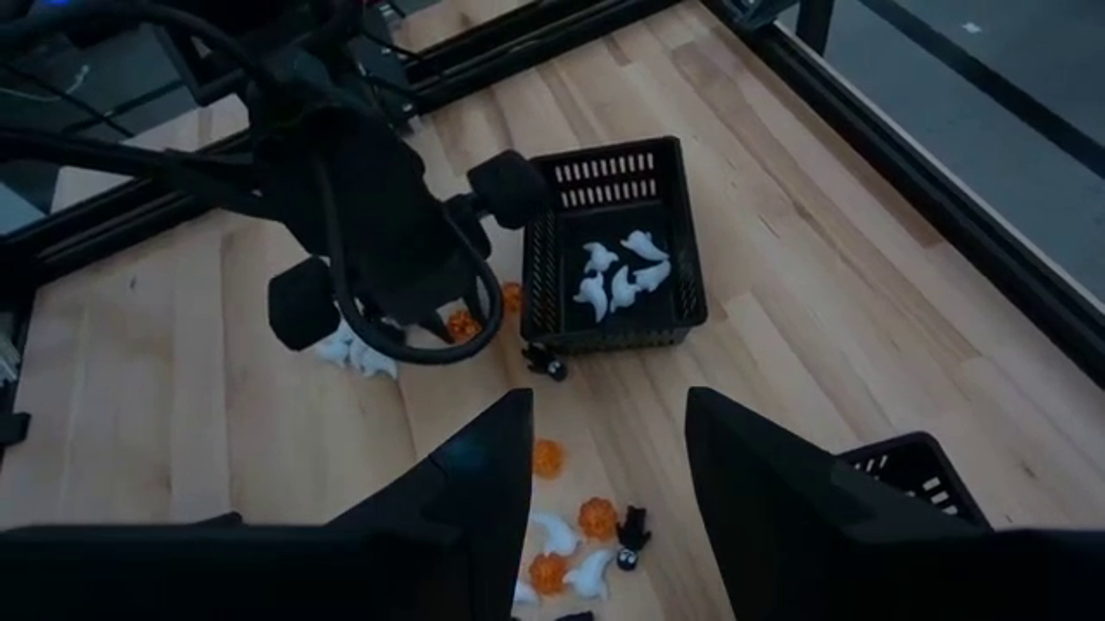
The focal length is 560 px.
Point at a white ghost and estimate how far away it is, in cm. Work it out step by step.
Location: (561, 540)
Endpoints: (549, 512), (564, 556)
Apparent span = sqrt((564 - 549)^2 + (556 - 512)^2) = 46 px
Real span ≈ 2.6 cm
Depth = focal length * real span / apparent span = 560 * 2.6 / 46 = 31.7 cm
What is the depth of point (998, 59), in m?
1.575
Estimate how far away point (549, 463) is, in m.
0.354
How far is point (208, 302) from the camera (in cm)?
49.0
